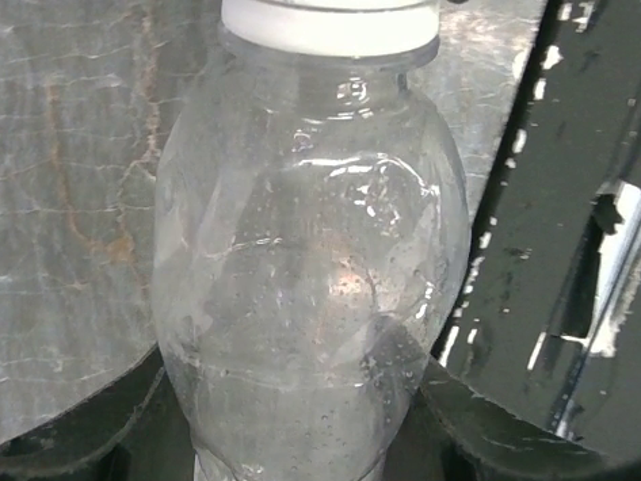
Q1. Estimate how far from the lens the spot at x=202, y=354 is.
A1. The depth of the spot at x=202, y=354 is 8.9 centimetres.

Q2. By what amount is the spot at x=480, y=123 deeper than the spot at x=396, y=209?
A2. The depth of the spot at x=480, y=123 exceeds that of the spot at x=396, y=209 by 14.5 centimetres.

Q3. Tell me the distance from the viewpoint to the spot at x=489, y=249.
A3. In camera coordinates, the spot at x=489, y=249 has a depth of 24.3 centimetres.

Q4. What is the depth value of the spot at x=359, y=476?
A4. The distance from the camera to the spot at x=359, y=476 comes out to 9.9 centimetres.

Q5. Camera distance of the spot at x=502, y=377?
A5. From where the picture was taken, the spot at x=502, y=377 is about 25.6 centimetres away.

